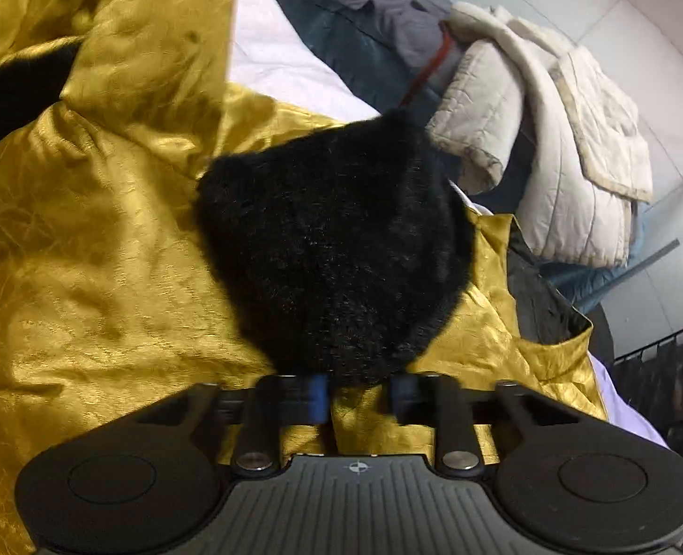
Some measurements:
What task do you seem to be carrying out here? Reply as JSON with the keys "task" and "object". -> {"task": "handling or arranging clothing", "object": "shiny gold garment with black furry part"}
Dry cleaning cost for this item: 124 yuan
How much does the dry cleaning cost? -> 124 yuan
Under 6.2 cm from the camera, the jacket at x=88, y=251? -> No.
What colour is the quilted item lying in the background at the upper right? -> It is cream or off-white.
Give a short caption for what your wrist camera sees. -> Gripper above a gold garment with black fur
